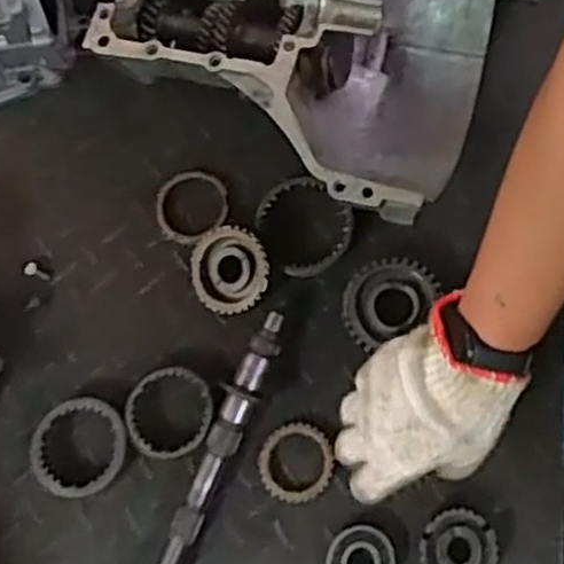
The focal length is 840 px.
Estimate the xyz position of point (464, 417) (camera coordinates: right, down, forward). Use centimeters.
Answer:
(11.8, 8.5, 55.4)

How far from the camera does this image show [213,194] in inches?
28.92

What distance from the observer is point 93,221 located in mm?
750

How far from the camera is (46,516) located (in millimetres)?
720

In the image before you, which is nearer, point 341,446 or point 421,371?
point 421,371

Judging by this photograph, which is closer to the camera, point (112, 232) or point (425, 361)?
point (425, 361)

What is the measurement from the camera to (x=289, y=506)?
68.9 cm

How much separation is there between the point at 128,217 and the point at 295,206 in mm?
144

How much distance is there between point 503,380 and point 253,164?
301 millimetres

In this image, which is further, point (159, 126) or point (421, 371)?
point (159, 126)

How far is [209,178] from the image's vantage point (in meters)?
0.736

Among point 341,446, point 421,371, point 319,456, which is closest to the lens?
point 421,371

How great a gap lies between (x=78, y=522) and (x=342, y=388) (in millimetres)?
222

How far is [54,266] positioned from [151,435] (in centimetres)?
16.5

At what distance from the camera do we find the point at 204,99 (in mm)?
745

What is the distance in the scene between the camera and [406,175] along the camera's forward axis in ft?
2.199

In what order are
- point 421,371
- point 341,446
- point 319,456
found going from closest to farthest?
point 421,371, point 341,446, point 319,456

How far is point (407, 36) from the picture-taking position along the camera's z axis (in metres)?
0.718

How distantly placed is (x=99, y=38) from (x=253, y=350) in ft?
0.899

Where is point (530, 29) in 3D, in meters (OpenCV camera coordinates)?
(0.215, -0.218, 0.691)

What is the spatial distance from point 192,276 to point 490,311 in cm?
28.3

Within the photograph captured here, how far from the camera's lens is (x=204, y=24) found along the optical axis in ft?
2.244

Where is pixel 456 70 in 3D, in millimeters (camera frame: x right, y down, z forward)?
(152, -183, 707)
